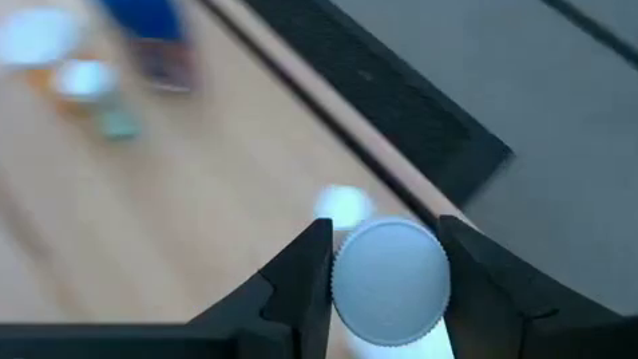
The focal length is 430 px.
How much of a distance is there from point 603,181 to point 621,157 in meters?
0.115

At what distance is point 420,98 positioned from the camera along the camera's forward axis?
0.699 m

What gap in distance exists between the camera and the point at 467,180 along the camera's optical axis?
64.2 centimetres

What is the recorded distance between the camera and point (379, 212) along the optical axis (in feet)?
0.973

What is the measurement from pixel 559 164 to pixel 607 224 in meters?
0.213

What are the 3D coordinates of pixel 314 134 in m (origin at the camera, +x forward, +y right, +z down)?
(0.321, -0.003, -0.033)

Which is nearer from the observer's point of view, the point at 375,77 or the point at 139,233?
the point at 139,233

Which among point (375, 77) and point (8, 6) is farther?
point (375, 77)

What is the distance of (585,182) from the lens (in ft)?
4.080

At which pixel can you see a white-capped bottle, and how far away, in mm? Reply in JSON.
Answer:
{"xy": [391, 281], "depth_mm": 90}

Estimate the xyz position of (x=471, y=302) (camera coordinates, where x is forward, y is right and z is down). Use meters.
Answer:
(0.080, 0.028, 0.023)

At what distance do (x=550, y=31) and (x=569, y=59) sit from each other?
5.13 inches

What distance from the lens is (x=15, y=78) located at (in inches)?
13.17

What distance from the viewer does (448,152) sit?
2.170 ft

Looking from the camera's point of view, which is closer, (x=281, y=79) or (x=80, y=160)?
(x=80, y=160)

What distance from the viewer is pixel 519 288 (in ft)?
0.221

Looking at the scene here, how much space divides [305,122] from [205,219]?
3.94 inches

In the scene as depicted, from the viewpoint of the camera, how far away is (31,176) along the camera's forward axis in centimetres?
30.5
